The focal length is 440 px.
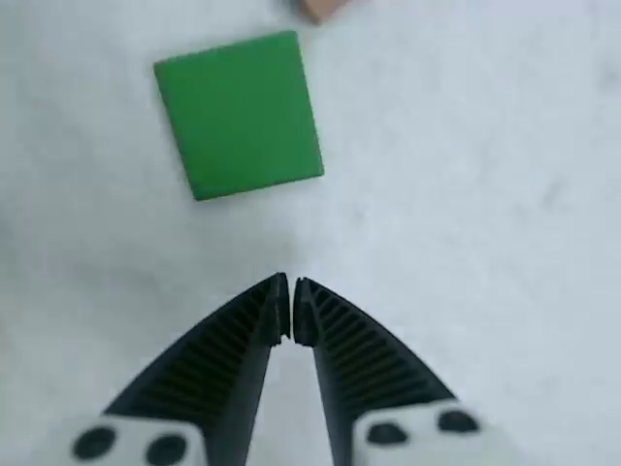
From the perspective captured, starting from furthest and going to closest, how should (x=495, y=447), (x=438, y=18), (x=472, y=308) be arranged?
(x=472, y=308), (x=438, y=18), (x=495, y=447)

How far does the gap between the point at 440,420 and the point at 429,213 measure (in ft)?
0.21

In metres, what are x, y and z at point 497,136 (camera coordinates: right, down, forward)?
(0.048, -0.027, 0.120)

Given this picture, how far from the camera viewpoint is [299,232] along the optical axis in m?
0.13

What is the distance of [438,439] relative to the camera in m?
0.07

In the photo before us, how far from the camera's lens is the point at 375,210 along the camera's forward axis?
0.13m

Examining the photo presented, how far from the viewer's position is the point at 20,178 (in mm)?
124

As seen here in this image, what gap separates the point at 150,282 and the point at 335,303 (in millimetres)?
59

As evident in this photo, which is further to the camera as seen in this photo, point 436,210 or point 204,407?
point 436,210

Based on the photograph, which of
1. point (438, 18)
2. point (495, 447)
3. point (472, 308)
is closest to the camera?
point (495, 447)

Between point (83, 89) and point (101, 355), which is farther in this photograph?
point (101, 355)

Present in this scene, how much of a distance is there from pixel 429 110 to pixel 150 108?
7.5cm

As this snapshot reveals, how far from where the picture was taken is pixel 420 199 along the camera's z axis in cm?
12.6

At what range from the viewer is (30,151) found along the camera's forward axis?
121mm

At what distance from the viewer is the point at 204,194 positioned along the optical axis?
114mm

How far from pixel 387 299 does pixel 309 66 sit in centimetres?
7.2

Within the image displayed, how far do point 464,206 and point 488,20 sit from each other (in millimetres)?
48

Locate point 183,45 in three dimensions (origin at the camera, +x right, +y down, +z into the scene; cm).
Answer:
(-3.6, -4.8, 11.2)

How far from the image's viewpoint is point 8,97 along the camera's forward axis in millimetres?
117

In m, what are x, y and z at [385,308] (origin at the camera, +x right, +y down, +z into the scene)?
(0.020, 0.023, 0.137)

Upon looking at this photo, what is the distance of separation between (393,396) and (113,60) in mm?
106

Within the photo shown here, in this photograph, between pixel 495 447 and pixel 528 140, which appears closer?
pixel 495 447

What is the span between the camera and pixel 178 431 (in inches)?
2.85
